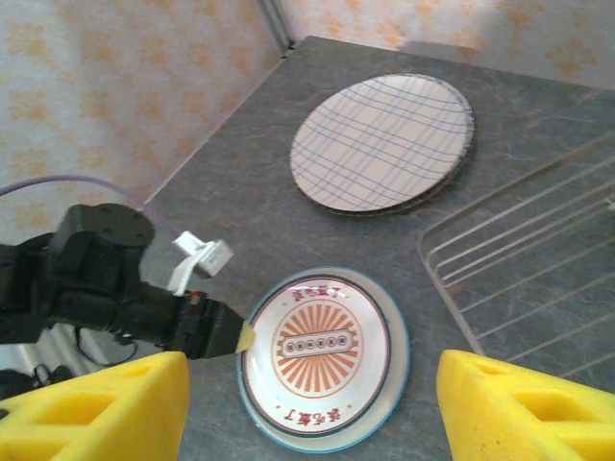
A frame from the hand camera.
With columns numbered from the left edge, is the column shift that would bring the dish rack located at (520, 264) to the centre positive or negative?
Options: positive | negative
negative
If the camera wanted to lean toward the dish rack located at (520, 264), which way would it lean, right or left?
Options: right | left
right
